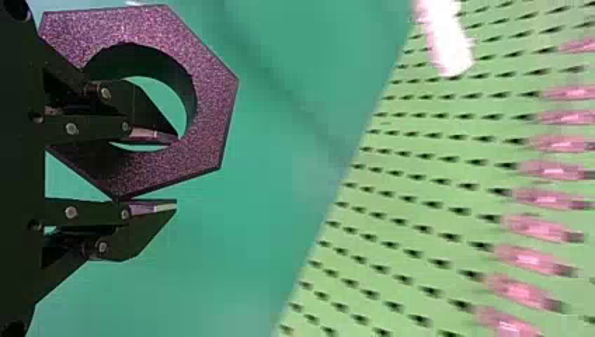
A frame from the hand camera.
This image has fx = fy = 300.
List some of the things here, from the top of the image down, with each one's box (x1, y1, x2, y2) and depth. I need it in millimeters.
- green perforated board: [276, 0, 595, 337], 577 mm
- white and pink object: [414, 0, 474, 77], 382 mm
- pink plastic peg: [543, 86, 595, 101], 505 mm
- pink plastic peg: [537, 110, 595, 125], 489 mm
- pink plastic peg: [529, 135, 595, 153], 487 mm
- pink plastic peg: [519, 160, 595, 181], 485 mm
- pink plastic peg: [512, 188, 592, 211], 475 mm
- pink plastic peg: [504, 215, 584, 243], 466 mm
- pink plastic peg: [495, 244, 575, 277], 450 mm
- pink plastic peg: [486, 274, 563, 312], 424 mm

